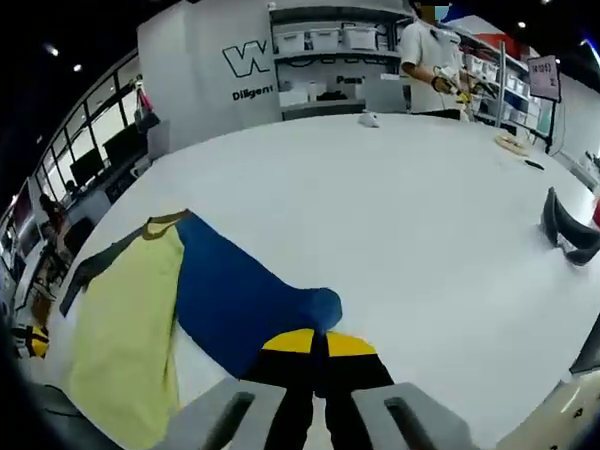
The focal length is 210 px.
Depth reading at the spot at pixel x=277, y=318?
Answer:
0.18 meters
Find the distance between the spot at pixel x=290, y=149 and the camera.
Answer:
0.60 meters
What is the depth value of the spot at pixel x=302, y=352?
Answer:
0.08 meters
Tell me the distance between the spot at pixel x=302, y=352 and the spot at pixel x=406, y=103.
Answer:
2.44 meters
